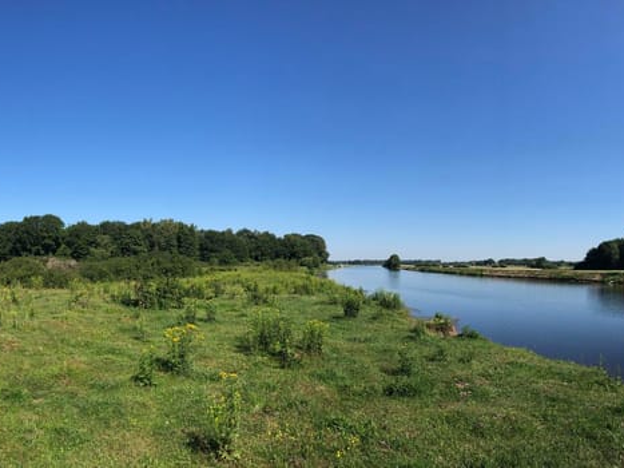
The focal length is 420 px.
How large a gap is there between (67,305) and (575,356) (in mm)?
23228

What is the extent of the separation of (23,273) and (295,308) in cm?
2011

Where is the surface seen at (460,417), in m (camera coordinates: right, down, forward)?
(2.89, 3.66, 8.52)

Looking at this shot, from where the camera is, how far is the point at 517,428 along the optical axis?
8.16 meters

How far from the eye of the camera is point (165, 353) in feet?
37.9

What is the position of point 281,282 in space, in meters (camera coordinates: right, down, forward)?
(-3.05, 4.58, 38.50)

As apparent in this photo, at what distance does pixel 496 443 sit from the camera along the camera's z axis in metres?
7.40

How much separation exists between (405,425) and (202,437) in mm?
3804

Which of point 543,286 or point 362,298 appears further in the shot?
point 543,286

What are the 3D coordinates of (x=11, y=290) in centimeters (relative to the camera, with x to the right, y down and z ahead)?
(-1604, 304, 2080)

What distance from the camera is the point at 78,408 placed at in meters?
7.58

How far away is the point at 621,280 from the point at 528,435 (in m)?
79.9

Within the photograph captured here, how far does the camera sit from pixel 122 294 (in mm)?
22097

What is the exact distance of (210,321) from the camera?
1779 cm

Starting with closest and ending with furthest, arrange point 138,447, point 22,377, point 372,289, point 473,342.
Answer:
point 138,447
point 22,377
point 473,342
point 372,289

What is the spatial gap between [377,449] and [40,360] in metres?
8.54

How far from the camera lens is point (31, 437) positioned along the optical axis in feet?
20.3

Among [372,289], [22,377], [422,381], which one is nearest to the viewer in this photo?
[22,377]

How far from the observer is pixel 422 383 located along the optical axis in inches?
425

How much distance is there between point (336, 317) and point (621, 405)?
12757 millimetres

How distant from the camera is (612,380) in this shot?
12.4 metres

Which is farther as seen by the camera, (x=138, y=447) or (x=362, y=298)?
(x=362, y=298)

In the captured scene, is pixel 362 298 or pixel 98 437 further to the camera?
pixel 362 298
